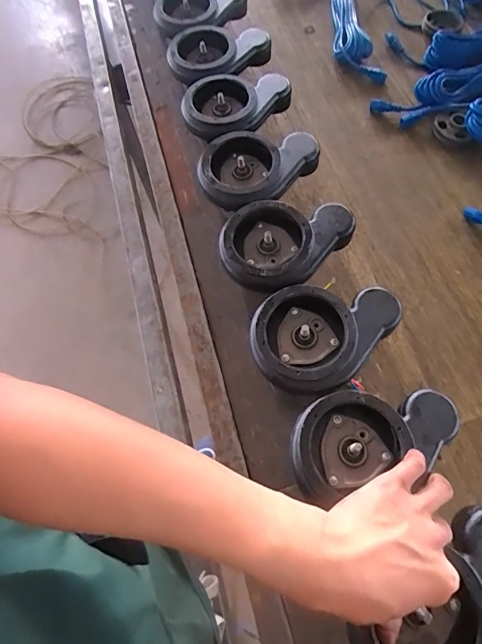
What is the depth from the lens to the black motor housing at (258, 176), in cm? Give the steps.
Edge pixels: (198, 179), (320, 148)
True span across the view ~ 17.7 cm
Span in pixels = sqrt((320 - 198)**2 + (179 - 148)**2) = 126 px
Focal length ~ 410 px
Distance from the camera = focal length * true span / span in pixels = 410 * 17.7 / 126 = 57.6 cm
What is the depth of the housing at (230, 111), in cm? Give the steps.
Edge pixels: (181, 114), (291, 89)
True span across the view ~ 17.4 cm
Span in pixels = sqrt((291 - 181)**2 + (114 - 89)**2) = 113 px
Distance from the camera = focal length * true span / span in pixels = 410 * 17.4 / 113 = 63.1 cm
